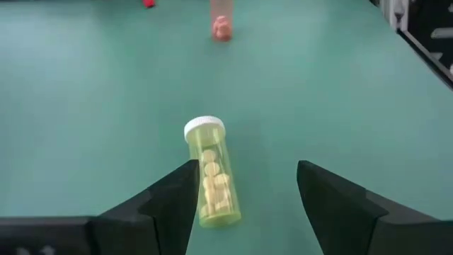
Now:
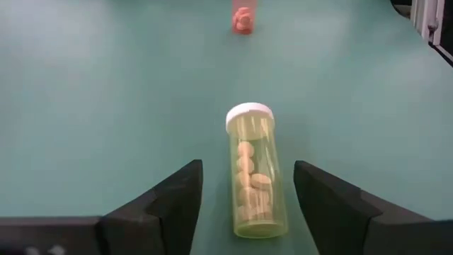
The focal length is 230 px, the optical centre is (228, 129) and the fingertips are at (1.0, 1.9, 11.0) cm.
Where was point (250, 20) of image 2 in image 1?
[228, 27]
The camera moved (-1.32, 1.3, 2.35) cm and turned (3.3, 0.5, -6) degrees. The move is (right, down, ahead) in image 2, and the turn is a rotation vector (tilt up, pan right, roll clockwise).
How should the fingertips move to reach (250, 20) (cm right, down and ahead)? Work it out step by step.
In image 1: (228, 27)
Lens distortion: small
Without the rotation = (228, 27) rotated by (-3.3, -0.5, 6) degrees = (236, 43)
Disparity in y = 43 - 20 = 23 px
Pixels from centre = 43 - 129 = -86 px
Depth = (focal length × move down - pixels from centre × move ahead) / disparity = (230 × 1.3 - (-86) × 2.35) / 23 = (299 - (-202.1)) / 23 = 501.1 / 23 = 21.8 cm
Right of the camera = (x - centre x) × depth / focal length = (250 - 228) × 21.8 / 230 = 2.1 cm
Down from the camera = (y - centre y) × depth / focal length = (20 - 129) × 21.8 / 230 = -10.3 cm
Offset = (right, down, depth) - fingertips = (2.1, -10.3, 21.8) - (1.0, 1.9, 11.0) = (1.1, -12.2, 10.8) cm
Between the fingers? no
